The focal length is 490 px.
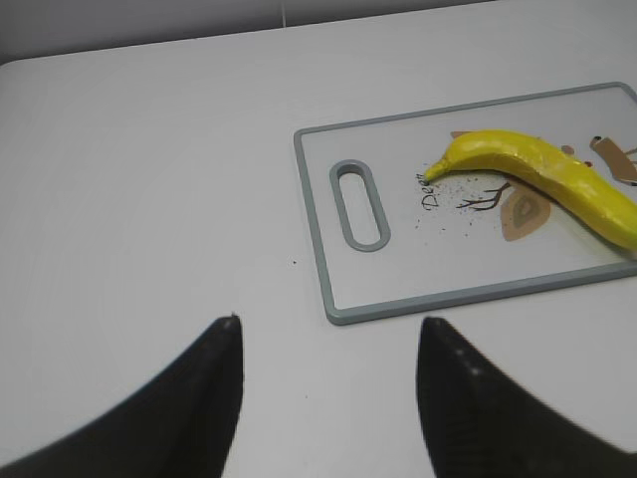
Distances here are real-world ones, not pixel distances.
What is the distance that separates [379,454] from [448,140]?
30.2 cm

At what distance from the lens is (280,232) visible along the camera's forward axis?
434 mm

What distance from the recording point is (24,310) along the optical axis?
397 millimetres

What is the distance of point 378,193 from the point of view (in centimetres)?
45.1

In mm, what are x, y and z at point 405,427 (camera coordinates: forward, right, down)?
(326, 56, 135)

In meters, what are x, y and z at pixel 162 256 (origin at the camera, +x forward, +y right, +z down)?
(0.425, -0.137, 0.028)

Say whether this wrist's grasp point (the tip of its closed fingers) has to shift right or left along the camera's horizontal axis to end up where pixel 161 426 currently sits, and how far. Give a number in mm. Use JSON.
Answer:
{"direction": "left", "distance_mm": 26}

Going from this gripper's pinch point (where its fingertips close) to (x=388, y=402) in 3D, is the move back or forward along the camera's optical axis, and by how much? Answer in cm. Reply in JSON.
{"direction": "forward", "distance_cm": 21.6}

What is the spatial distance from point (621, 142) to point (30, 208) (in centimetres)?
56.6

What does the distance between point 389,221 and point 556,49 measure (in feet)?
1.100

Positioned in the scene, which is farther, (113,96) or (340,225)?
(113,96)

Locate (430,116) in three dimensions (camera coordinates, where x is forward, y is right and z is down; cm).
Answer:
(51.5, 11.5, -11.4)

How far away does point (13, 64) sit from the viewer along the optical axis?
0.628 meters

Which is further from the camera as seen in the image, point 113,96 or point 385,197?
point 113,96

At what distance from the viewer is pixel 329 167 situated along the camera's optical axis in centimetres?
47.7

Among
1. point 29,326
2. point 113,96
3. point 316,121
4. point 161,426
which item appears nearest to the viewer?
point 161,426

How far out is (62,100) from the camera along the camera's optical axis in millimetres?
573

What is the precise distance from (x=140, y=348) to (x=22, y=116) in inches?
13.75

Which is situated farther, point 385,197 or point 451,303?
point 385,197

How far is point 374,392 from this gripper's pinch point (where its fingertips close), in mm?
239

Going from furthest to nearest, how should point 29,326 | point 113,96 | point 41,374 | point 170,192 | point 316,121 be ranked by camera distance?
point 113,96 > point 316,121 > point 170,192 > point 29,326 > point 41,374

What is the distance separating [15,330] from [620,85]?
0.617m

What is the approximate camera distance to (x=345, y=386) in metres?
0.345

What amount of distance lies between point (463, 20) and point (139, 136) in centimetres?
42.8

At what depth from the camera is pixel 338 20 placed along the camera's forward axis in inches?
26.89

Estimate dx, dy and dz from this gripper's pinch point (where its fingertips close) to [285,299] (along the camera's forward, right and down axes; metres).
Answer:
(0.271, -0.031, 0.027)

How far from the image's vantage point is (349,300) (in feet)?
1.259
